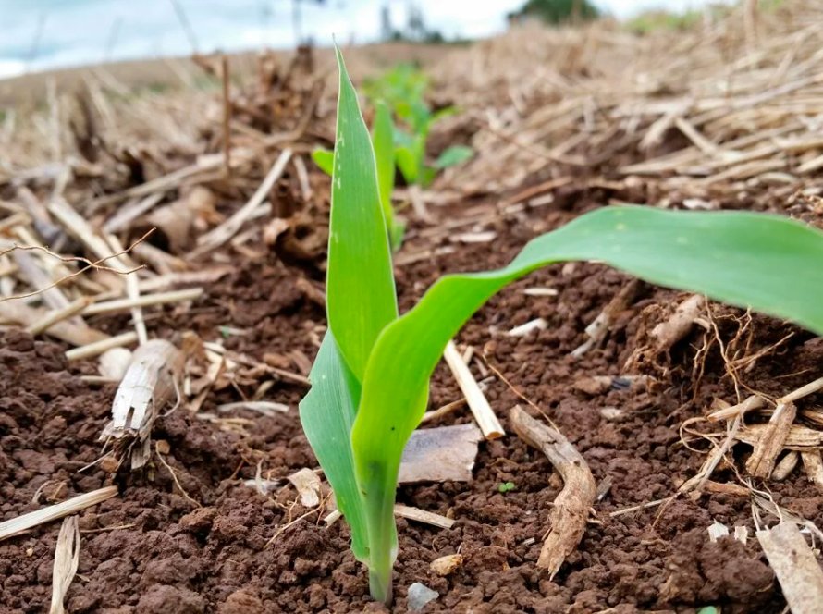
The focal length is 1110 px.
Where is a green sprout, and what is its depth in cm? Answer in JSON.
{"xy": [414, 123], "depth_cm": 84.1}
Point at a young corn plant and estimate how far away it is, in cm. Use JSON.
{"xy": [382, 169], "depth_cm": 53.1}
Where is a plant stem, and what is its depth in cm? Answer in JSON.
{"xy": [382, 532], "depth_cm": 29.5}
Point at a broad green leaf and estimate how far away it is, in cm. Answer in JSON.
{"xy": [357, 238], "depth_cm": 28.6}
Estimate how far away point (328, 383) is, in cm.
31.2
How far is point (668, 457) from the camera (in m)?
0.351
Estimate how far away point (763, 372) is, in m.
0.356
